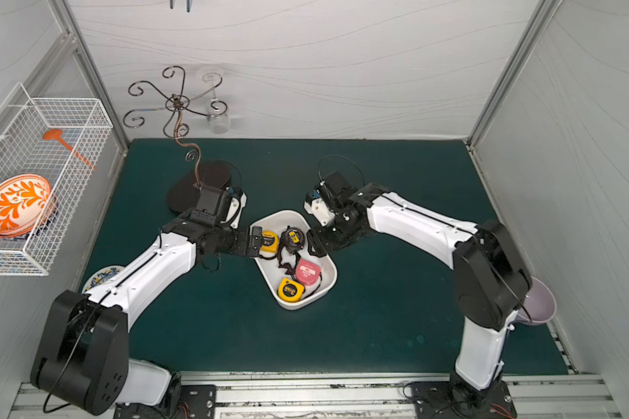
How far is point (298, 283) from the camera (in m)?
0.898
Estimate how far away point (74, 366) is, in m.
0.436
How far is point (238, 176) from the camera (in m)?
1.125
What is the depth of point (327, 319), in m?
0.876
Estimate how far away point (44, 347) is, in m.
0.434
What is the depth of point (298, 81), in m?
1.102
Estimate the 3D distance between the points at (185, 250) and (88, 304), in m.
0.160
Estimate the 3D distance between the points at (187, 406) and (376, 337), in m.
0.427
